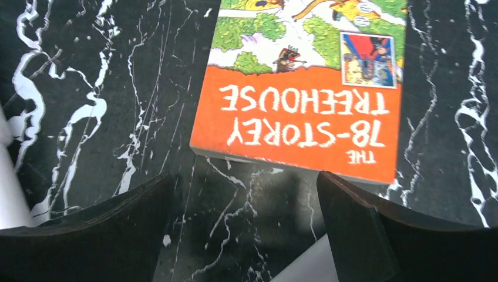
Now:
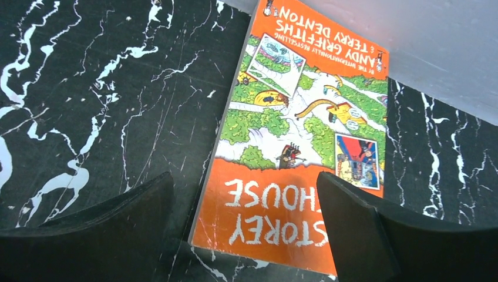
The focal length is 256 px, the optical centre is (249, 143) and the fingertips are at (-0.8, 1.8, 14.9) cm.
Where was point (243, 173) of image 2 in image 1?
[238, 78]
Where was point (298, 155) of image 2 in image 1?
[297, 58]
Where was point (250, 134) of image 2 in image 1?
[243, 40]
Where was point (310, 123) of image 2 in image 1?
[311, 24]
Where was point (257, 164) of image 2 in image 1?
[252, 70]
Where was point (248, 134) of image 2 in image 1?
[241, 40]
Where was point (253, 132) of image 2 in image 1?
[247, 38]
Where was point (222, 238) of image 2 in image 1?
[220, 139]
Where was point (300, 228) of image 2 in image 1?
[303, 129]
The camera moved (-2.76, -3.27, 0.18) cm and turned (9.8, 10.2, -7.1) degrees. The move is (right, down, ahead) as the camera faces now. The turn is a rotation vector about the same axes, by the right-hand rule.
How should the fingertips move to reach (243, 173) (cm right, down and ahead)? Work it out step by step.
Match in image 1: (238, 78)
Lens distortion: small
Corrected for the turn = (238, 78) rotated by (-9.8, -10.2, 7.1) degrees = (198, 119)
Disparity in y = 119 − 173 = -54 px
Pixels from centre = 119 − 143 = -24 px
Depth = (focal length × move down − pixels from centre × move ahead) ÷ disparity = (256 × (-3.27) − (-24) × 0.18) ÷ (-54) = (-837.12 − (-4.32)) ÷ (-54) = -832.8 ÷ (-54) = 15.4 cm
Right of the camera = (x − centre x) × depth ÷ focal length = (243 − 249) × 15.4 ÷ 256 = -0.4 cm
Down from the camera = (y − centre y) × depth ÷ focal length = (173 − 143) × 15.4 ÷ 256 = 1.8 cm
Offset = (right, down, depth) − fingertips = (-0.4, 1.8, 15.4) − (-0.8, 1.8, 14.9) = (0.4, 0.0, 0.5) cm
Is that point where the fingertips would close? yes
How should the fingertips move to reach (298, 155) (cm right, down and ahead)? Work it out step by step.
Match in image 1: (297, 58)
Lens distortion: small
Corrected for the turn = (297, 58) rotated by (-9.8, -10.2, 7.1) degrees = (257, 109)
Disparity in y = 109 − 155 = -46 px
Pixels from centre = 109 − 143 = -34 px
Depth = (focal length × move down − pixels from centre × move ahead) ÷ disparity = (256 × (-3.27) − (-34) × 0.18) ÷ (-46) = (-837.12 − (-6.12)) ÷ (-46) = -831 ÷ (-46) = 18.1 cm
Right of the camera = (x − centre x) × depth ÷ focal length = (298 − 249) × 18.1 ÷ 256 = 3.5 cm
Down from the camera = (y − centre y) × depth ÷ focal length = (155 − 143) × 18.1 ÷ 256 = 0.8 cm
Offset = (right, down, depth) − fingertips = (3.5, 0.8, 18.1) − (-0.8, 1.8, 14.9) = (4.3, -1.0, 3.2) cm
Is that point where the fingertips would close? no
